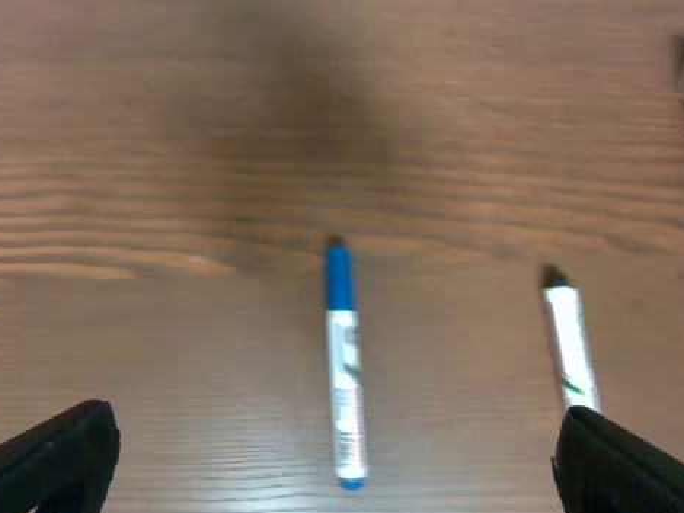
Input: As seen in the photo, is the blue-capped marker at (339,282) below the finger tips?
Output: Nope
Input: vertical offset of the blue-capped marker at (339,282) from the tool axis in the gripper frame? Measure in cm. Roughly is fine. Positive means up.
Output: -6
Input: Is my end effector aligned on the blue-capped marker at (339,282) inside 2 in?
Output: Nope
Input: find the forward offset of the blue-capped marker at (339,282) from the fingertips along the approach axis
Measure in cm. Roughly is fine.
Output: 18
